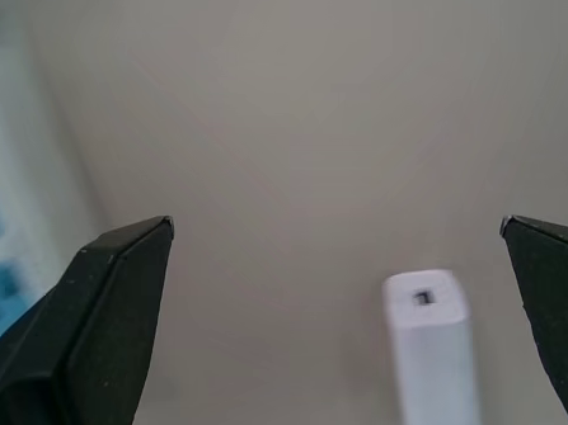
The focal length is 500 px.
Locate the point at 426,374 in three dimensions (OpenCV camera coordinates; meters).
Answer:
(0.042, 0.048, 0.150)

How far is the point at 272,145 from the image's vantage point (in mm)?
167

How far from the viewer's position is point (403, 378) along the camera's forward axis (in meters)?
0.153

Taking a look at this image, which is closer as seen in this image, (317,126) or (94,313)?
(94,313)

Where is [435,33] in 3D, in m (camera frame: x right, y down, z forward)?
(0.046, -0.055, 0.150)

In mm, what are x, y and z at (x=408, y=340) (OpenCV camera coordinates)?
(36, 38, 147)

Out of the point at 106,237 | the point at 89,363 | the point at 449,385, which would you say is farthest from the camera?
the point at 449,385

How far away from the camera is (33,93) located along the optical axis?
0.174 m

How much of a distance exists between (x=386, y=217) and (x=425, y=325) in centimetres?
4.0

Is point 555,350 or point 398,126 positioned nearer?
point 555,350

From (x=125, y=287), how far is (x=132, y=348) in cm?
1.1

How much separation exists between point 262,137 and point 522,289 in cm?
9.7

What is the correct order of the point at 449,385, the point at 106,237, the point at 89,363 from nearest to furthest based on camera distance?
the point at 89,363 < the point at 106,237 < the point at 449,385

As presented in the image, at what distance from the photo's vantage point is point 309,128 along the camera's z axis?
164mm

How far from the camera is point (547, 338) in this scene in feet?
0.291

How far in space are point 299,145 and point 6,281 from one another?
103 millimetres

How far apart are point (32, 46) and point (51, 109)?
22 millimetres

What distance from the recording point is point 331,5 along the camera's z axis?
152mm

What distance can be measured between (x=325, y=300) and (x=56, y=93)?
0.119 meters

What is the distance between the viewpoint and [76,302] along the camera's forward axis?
6.7 cm

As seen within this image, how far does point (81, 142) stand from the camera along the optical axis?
6.99 inches

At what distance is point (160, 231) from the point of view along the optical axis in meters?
0.094

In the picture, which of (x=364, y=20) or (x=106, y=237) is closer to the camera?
(x=106, y=237)
